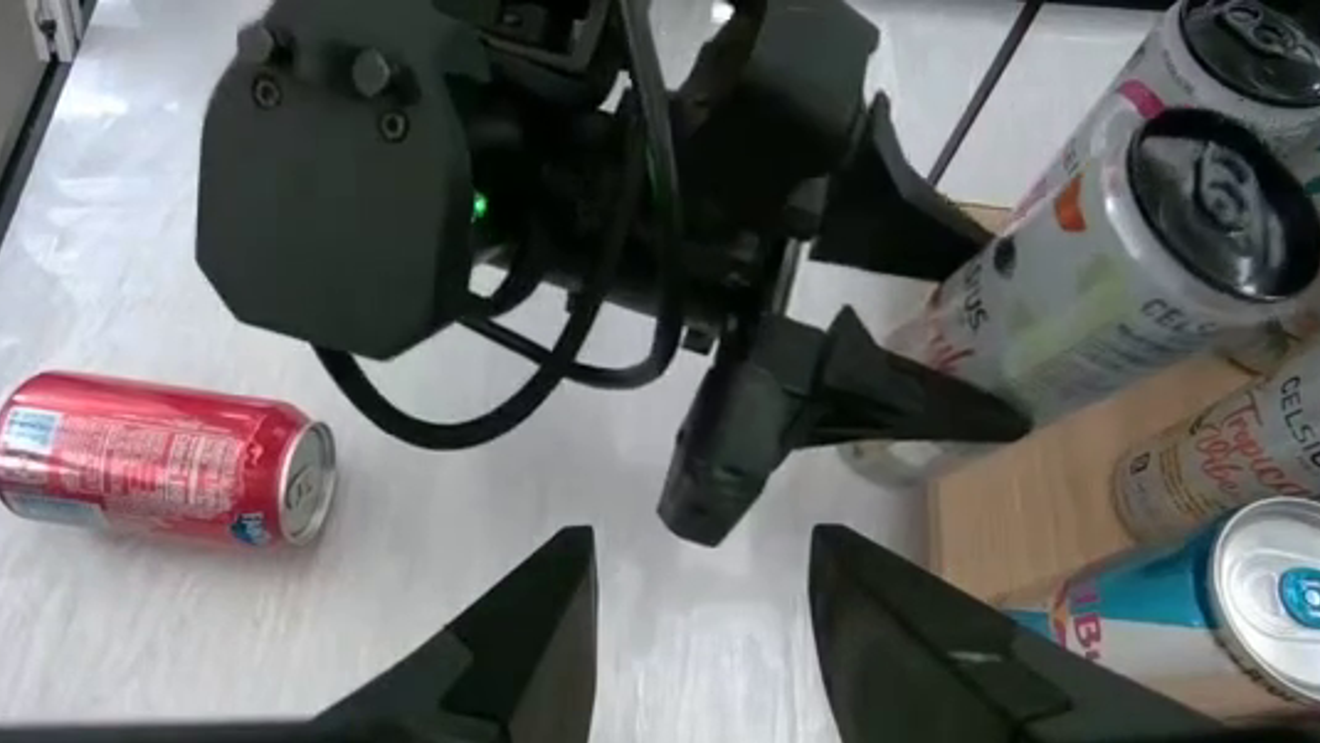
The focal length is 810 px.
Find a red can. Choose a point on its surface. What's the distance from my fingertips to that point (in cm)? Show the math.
Where the fingertips would meet: at (705, 583), depth ≈ 10.9 cm
Red can: at (124, 455), depth ≈ 31.2 cm
Ahead = object depth - fingertip depth = 31.2 - 10.9 = 20.3 cm
Right of the fingertips ≈ -20.7 cm
Down from the fingertips ≈ -1.5 cm
Distance = √(ahead² + right² + down²) = √(20.3² + (-20.7)² + (-1.5)²) = 29.0 cm
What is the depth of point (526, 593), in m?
0.084
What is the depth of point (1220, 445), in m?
0.291
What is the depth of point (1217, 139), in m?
0.200
